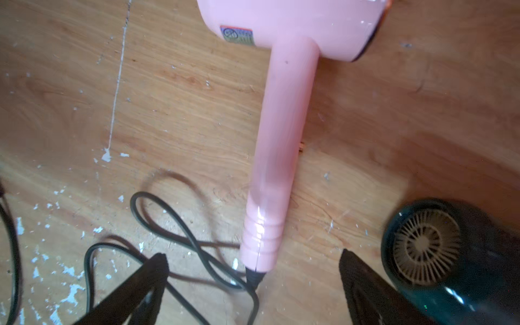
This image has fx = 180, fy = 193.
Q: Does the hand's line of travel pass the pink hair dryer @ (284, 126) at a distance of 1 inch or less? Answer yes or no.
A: No
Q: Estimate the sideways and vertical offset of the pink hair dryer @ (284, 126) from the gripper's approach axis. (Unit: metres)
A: Right by 0.020 metres and up by 0.049 metres
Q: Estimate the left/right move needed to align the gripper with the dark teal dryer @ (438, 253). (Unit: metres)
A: Right by 0.115 metres
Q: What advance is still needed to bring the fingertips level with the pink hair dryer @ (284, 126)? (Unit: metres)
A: Roughly 0.063 metres
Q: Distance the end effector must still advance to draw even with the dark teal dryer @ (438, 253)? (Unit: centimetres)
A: Roughly 1.6 centimetres
